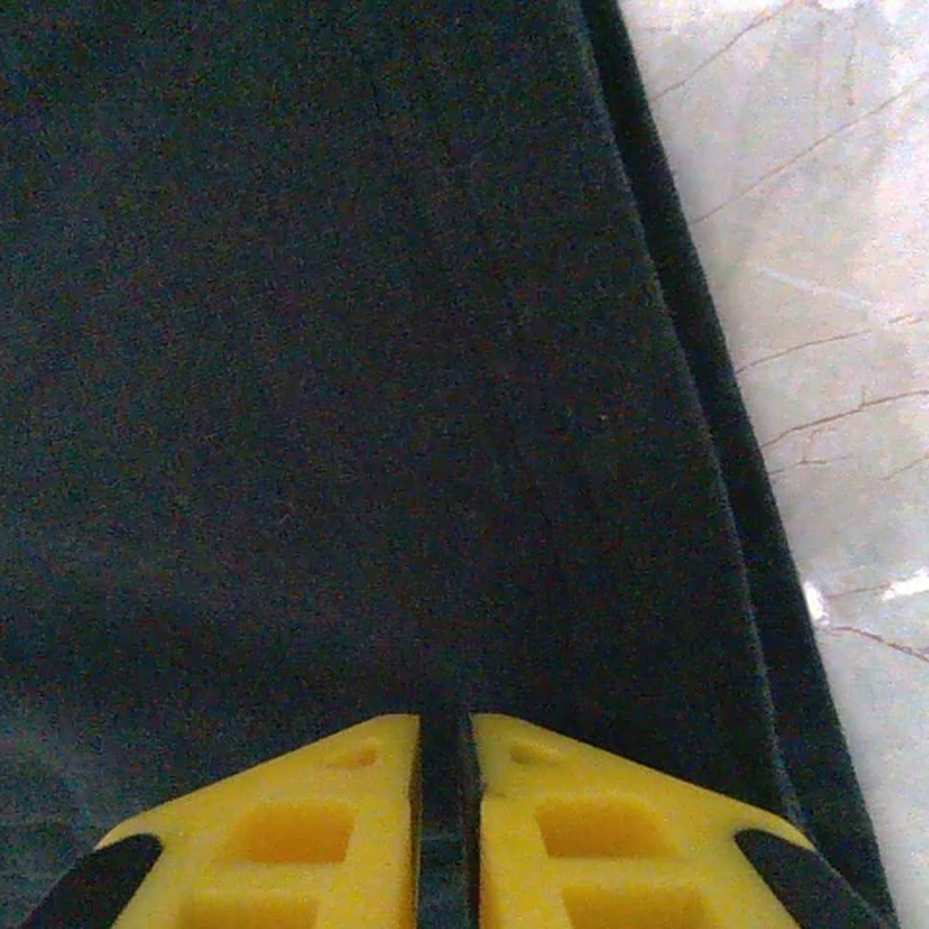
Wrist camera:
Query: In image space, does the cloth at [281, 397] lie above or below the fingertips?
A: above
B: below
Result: A
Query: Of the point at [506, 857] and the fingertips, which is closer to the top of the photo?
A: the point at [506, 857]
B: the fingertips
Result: B
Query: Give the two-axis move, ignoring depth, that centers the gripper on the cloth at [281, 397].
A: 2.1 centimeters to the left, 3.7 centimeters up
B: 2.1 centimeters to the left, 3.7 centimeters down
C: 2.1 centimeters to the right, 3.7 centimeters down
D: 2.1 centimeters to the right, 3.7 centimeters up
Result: A
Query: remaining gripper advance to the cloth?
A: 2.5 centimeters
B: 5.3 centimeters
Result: A
